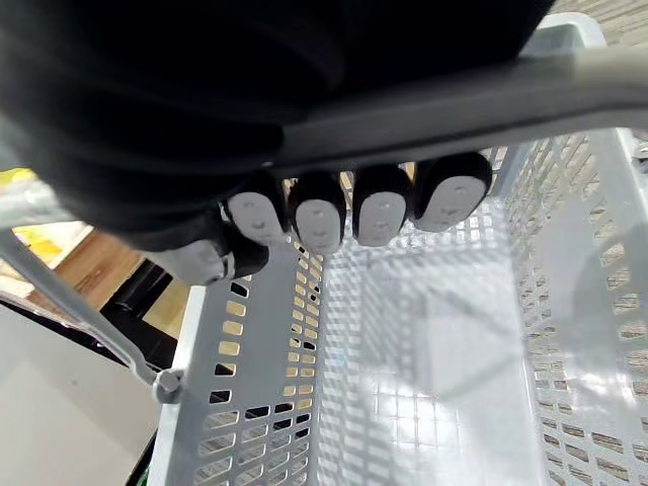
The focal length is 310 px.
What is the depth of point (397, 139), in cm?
6.1
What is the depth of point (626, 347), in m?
0.128
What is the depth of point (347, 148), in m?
0.063
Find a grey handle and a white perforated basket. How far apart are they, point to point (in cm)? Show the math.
Grey handle: at (525, 96), depth ≈ 5.3 cm
White perforated basket: at (254, 405), depth ≈ 22.7 cm
Offset across the image ≈ 16.2 cm
Depth offset = 22.7 - 5.3 = 17.4 cm
Straight-line distance = √(offset across the image² + depth offset²) = √(16.2² + 17.4²) = 23.8 cm
